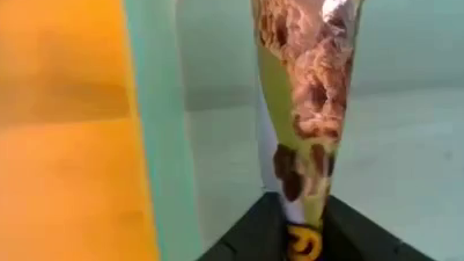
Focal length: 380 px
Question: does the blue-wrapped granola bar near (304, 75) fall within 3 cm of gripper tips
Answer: no

